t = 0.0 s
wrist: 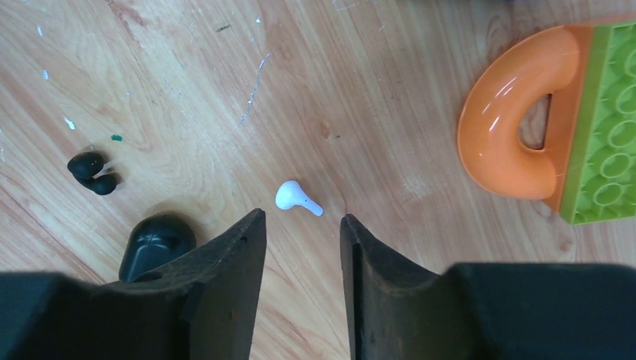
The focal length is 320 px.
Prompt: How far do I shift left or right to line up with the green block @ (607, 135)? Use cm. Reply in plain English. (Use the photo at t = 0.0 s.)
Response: Centering the tool tip on the green block @ (607, 135) calls for a sideways translation of 14.0 centimeters right.

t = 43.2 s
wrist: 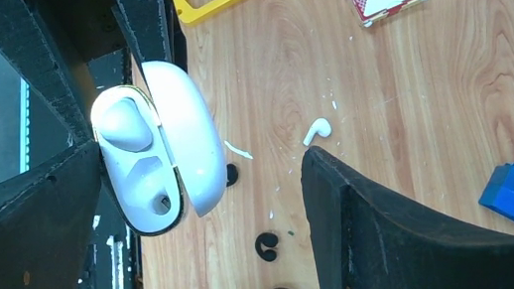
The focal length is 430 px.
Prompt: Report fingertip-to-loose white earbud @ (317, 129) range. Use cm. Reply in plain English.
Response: The loose white earbud @ (317, 129) is located 28.4 centimeters from the end effector's fingertips.

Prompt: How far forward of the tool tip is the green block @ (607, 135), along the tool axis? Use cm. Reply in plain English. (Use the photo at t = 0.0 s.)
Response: The forward distance from the fingertips along the gripper's axis to the green block @ (607, 135) is 2.8 centimeters.

